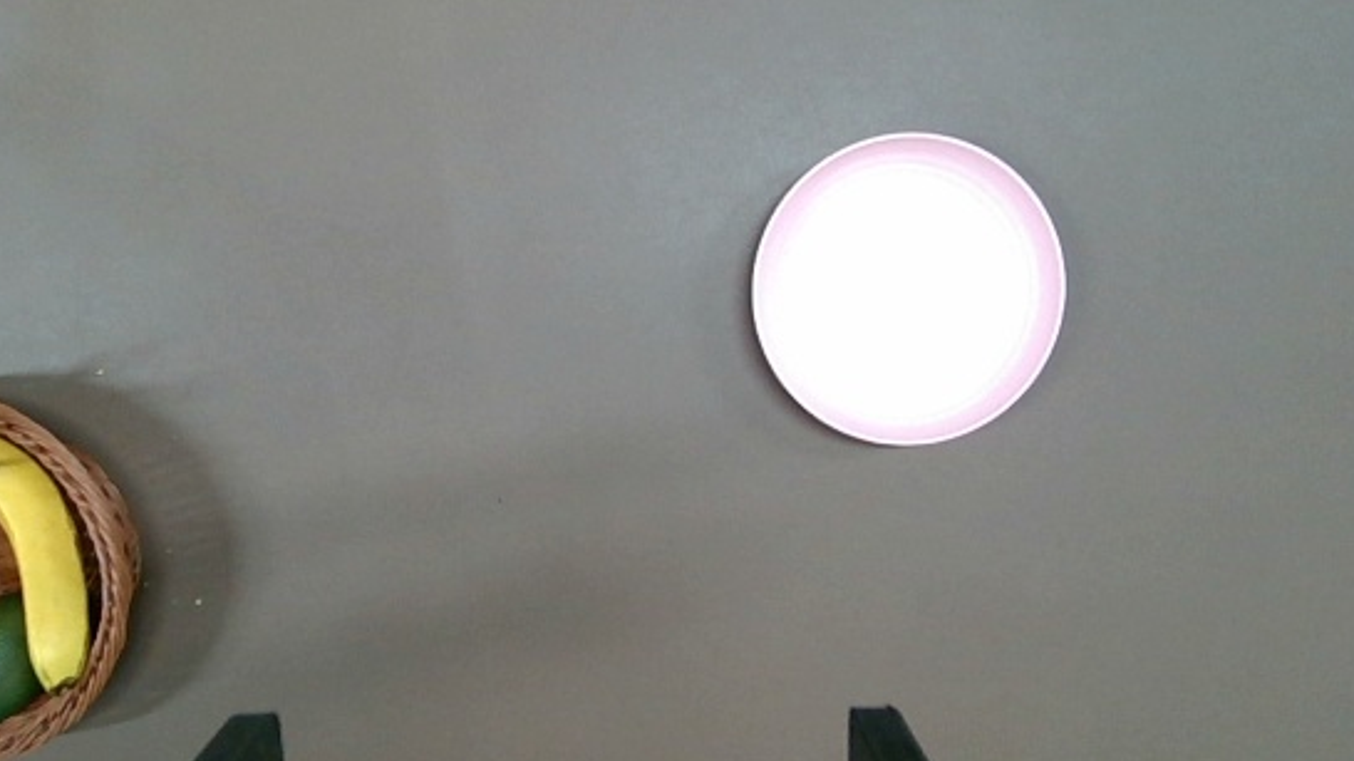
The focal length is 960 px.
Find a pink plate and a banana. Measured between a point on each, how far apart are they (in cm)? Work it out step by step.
Pink plate: at (908, 281), depth ≈ 61.5 cm
Banana: at (21, 497), depth ≈ 59.8 cm
Gap in the image plane ≈ 57.8 cm
Depth gap = 61.5 - 59.8 = 1.7 cm
Straight-line distance = sqrt(gap in the image plane^2 + depth gap^2) = sqrt(57.8^2 + 1.7^2) = 57.8 cm
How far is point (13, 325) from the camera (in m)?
0.647
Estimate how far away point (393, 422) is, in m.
0.643
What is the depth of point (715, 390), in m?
0.634
